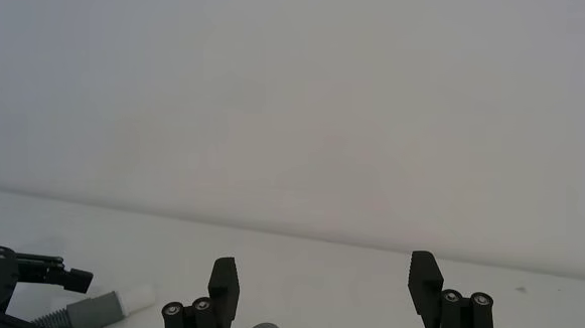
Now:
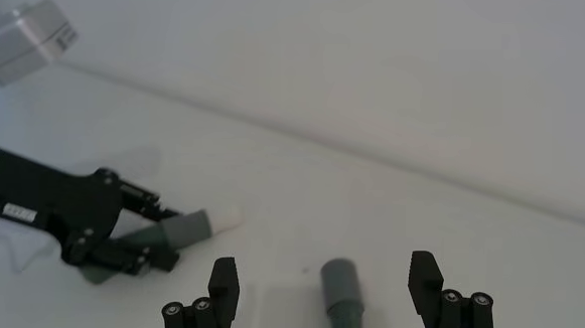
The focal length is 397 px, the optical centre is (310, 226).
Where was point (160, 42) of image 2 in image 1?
[63, 139]
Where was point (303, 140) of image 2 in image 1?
[213, 220]
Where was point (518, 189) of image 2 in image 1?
[410, 243]
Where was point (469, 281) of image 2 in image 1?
[382, 326]
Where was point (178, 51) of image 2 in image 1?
[83, 146]
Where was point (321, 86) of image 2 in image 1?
[226, 168]
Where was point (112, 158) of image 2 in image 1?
hidden
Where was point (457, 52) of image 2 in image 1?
[340, 132]
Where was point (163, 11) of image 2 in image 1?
[67, 110]
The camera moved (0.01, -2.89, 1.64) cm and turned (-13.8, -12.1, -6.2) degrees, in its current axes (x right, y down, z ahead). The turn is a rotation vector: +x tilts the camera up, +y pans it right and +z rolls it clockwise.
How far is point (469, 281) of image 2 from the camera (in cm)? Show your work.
In image 1: (382, 326)
Lens distortion: small
With the camera's turn undone = (382, 326) rotated by (13.8, 12.1, 6.2) degrees = (463, 243)
Parallax in y = 243 - 281 = -38 px
Pixels from centre = 243 - 226 = 17 px
Depth = (focal length · move down - pixels from centre · move ahead) / parallax = (397 · (-2.89) - 17 · 1.64) / (-38) = (-1147.33 - 27.88) / (-38) = -1175.21 / (-38) = 30.9 cm
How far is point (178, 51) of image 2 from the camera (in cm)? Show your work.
In image 1: (83, 146)
Lens distortion: small
With the camera's turn undone = (83, 146) rotated by (13.8, 12.1, 6.2) degrees = (184, 32)
Parallax in y = 32 - 51 = -19 px
Pixels from centre = 32 - 226 = -194 px
Depth = (focal length · move down - pixels from centre · move ahead) / parallax = (397 · (-2.89) - (-194) · 1.64) / (-19) = (-1147.33 - (-318.16)) / (-19) = -829.17 / (-19) = 43.6 cm
